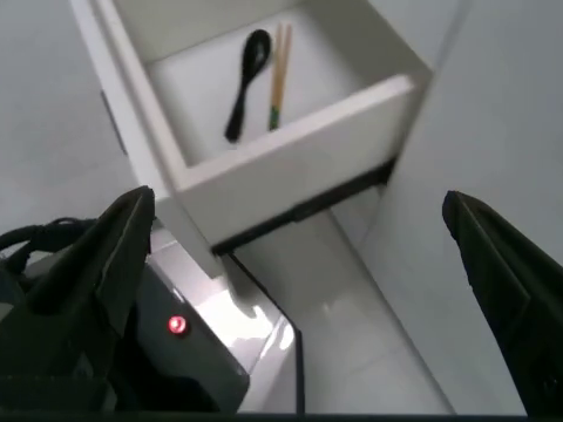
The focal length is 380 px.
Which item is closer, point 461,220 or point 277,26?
point 461,220

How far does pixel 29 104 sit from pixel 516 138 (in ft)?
3.902

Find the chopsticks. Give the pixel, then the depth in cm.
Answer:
(279, 68), 54.2 cm

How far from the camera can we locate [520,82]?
241 millimetres

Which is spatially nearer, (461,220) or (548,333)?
(548,333)

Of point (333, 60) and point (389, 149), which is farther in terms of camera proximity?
point (333, 60)

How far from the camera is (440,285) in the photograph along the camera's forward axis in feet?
1.509

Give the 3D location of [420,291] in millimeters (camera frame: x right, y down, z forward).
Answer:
(186, 108, 520)

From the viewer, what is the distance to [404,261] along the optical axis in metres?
0.525

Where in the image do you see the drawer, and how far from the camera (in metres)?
(298, 134), 0.337 metres

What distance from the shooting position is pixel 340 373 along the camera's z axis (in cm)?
73.1

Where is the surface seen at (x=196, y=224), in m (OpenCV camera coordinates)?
(-0.083, 0.013, 0.373)

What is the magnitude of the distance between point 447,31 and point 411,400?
0.646m

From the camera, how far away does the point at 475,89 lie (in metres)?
0.276

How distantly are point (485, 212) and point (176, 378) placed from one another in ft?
1.654

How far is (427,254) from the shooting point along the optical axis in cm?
45.5

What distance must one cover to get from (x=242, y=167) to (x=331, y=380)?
1.807 feet

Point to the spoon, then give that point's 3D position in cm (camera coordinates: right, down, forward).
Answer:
[249, 72], at (-4.5, -19.2, 52.9)

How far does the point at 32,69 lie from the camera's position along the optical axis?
109.8cm

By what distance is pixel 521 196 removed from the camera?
11.09 inches
